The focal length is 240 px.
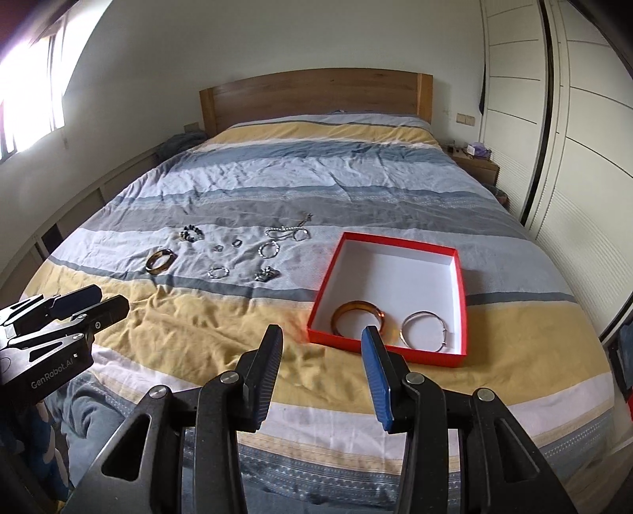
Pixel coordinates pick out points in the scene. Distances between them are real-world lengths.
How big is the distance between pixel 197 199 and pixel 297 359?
2.154 ft

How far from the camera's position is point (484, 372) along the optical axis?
0.249 metres

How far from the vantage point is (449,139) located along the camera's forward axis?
1611 millimetres

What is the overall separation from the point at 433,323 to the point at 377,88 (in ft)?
5.864

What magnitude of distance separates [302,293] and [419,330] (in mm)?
185

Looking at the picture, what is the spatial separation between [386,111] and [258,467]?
1.982 meters

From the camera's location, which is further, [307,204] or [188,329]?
[307,204]

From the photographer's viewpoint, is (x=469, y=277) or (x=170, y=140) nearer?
(x=469, y=277)

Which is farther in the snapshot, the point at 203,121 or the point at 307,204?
the point at 203,121

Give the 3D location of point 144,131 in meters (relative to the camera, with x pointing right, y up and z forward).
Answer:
(-1.498, 1.163, 1.402)

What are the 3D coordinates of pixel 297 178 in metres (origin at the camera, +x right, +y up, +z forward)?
(-0.083, 0.307, 0.779)

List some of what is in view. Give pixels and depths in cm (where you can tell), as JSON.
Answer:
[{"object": "amber bangle", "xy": [358, 316]}, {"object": "silver bangle", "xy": [425, 330]}, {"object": "red box", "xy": [323, 304], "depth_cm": 35.4}, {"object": "dark bead bracelet", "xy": [191, 235]}, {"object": "chain", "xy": [287, 231]}, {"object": "window", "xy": [23, 87]}]

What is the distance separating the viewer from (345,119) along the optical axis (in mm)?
1364

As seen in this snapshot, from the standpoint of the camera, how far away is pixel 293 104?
60.58 inches

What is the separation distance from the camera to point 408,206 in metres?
0.582

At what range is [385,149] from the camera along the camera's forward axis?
108.3 centimetres

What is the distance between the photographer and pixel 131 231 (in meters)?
0.589

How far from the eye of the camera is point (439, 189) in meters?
0.687
